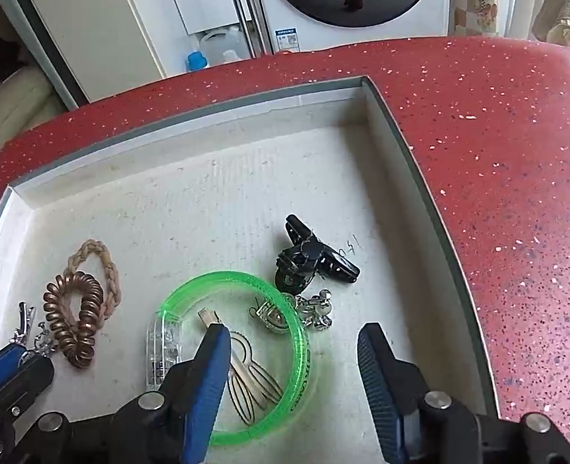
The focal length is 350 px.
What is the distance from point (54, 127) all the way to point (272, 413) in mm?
389

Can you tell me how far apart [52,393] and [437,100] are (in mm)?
317

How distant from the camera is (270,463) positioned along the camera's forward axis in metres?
0.123

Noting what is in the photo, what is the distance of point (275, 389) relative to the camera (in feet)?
0.457

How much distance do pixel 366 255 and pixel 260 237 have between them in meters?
0.056

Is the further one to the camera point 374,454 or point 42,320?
point 42,320

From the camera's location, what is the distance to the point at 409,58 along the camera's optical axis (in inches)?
10.48

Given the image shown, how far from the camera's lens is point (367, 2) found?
2.935 feet

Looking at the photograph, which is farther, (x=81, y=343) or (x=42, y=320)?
(x=42, y=320)

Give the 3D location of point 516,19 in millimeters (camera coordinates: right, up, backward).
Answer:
(700, 662, -761)

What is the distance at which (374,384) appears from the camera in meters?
0.093

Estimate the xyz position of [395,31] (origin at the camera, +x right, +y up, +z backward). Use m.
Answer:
(0.354, 0.652, -0.971)

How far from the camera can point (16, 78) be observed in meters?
0.730

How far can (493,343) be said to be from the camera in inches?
5.28

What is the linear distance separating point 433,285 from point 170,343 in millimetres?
120

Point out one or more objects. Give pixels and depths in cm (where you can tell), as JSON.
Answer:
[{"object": "green bangle", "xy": [239, 359]}, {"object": "small silver charm", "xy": [318, 310], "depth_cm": 15.2}]

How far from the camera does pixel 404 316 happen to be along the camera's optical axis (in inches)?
5.78

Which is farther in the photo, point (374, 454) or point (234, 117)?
point (234, 117)
